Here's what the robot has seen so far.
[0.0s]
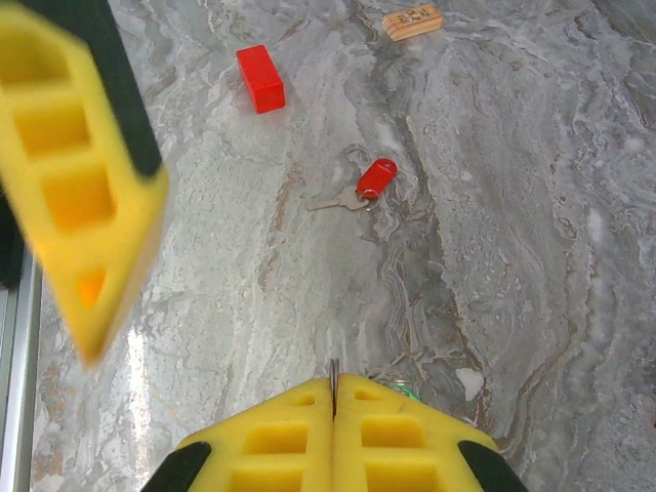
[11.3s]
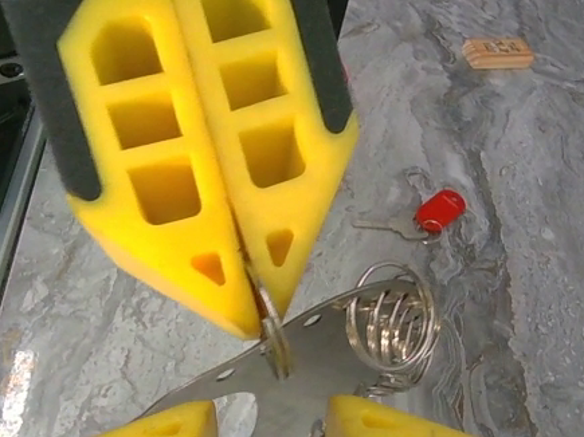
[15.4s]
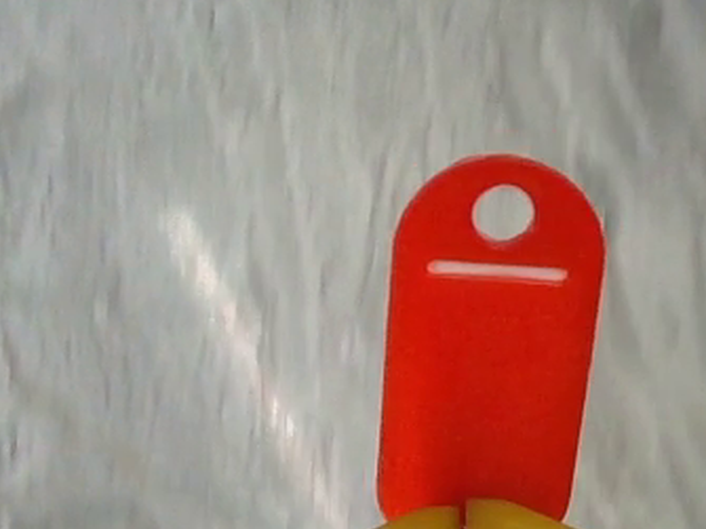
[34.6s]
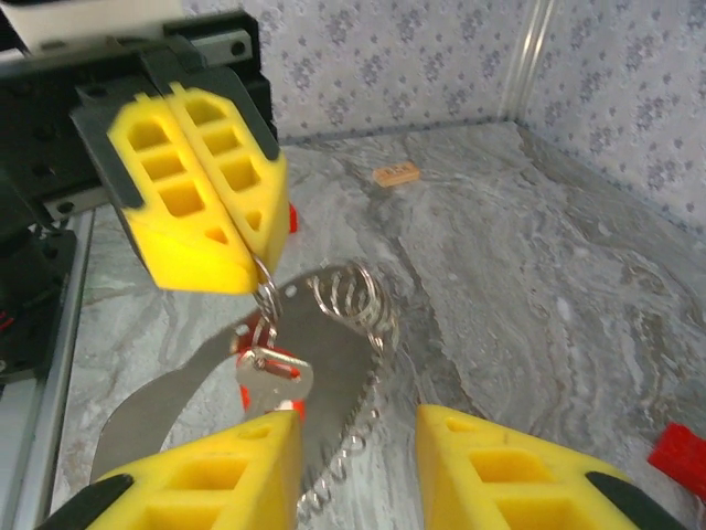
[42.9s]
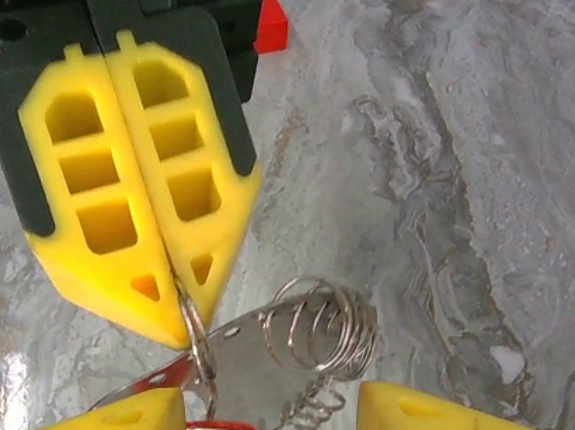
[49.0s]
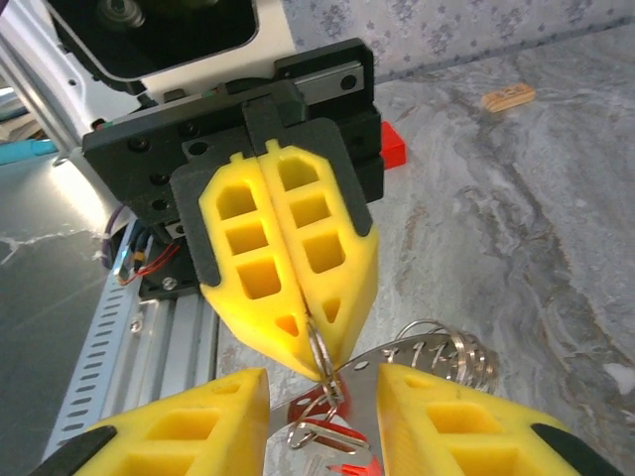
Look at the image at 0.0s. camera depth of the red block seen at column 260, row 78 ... 37.6 centimetres
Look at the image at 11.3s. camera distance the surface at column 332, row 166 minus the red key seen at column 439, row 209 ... -28.8 centimetres
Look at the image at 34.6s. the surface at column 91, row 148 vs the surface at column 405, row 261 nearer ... the surface at column 91, row 148
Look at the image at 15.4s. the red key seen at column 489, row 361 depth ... 8.7 centimetres
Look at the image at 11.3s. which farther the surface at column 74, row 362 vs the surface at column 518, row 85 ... the surface at column 518, row 85
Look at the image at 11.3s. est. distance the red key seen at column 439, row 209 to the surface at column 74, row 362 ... 25.9 centimetres
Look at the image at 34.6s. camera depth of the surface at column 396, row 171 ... 60.7 centimetres
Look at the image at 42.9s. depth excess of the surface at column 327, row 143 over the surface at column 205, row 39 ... 28.5 centimetres
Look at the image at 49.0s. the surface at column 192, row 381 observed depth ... 32.3 centimetres
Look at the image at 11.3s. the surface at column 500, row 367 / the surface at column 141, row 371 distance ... 20.9 centimetres
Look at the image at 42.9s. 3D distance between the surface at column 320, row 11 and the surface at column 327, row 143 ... 16.7 centimetres
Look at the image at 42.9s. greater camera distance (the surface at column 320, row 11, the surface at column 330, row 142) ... the surface at column 320, row 11
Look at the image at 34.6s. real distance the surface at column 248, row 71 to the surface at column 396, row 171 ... 44.2 centimetres
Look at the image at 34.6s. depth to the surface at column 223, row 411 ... 33.0 centimetres
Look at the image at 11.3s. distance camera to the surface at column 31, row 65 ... 8.1 centimetres
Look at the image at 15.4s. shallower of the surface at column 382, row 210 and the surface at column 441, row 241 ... the surface at column 441, row 241
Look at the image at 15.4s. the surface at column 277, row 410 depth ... 16.8 centimetres
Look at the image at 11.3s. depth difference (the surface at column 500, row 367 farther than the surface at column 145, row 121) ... 22.8 centimetres
